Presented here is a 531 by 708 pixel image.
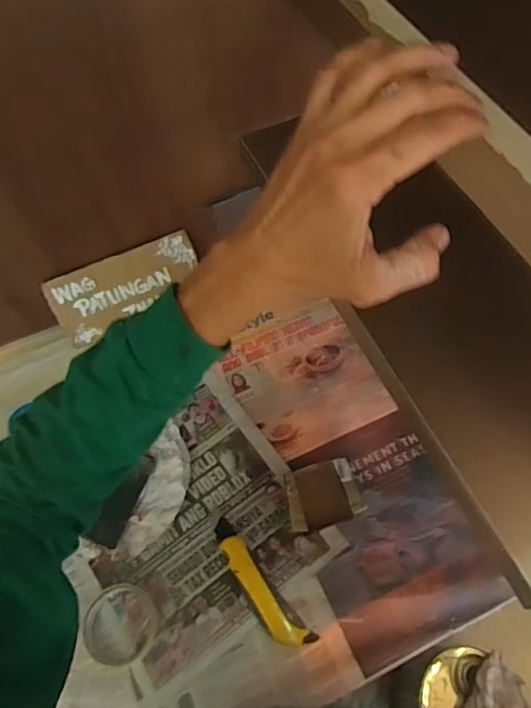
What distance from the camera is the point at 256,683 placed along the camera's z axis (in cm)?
62.7

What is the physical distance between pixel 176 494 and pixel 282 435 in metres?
0.16

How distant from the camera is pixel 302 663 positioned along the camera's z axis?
63.1cm

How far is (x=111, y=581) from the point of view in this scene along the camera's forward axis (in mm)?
674

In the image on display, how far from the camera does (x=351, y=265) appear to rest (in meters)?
0.28

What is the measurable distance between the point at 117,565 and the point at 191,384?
432mm

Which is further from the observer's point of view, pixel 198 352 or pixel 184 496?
pixel 184 496

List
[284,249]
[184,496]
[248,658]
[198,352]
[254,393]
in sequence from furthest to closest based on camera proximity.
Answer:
1. [254,393]
2. [184,496]
3. [248,658]
4. [198,352]
5. [284,249]

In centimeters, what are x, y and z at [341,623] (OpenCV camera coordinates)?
(8.8, 31.0, 64.8)

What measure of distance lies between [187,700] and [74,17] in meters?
0.75

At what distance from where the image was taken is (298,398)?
782mm

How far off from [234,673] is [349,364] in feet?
1.36

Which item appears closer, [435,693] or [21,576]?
[21,576]

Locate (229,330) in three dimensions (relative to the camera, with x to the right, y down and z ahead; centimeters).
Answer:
(-2.2, -1.5, 32.8)

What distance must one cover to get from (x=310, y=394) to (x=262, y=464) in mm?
122

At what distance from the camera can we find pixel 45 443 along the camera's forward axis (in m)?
0.33

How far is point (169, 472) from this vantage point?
2.318 feet

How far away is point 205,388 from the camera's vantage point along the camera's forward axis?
0.79 metres

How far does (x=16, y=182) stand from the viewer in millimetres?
696

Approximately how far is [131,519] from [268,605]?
191 mm

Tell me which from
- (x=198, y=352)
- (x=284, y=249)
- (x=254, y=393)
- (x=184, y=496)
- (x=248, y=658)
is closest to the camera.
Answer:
(x=284, y=249)

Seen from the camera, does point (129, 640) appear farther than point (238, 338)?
No

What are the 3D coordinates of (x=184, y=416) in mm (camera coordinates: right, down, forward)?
(-112, 86, 766)
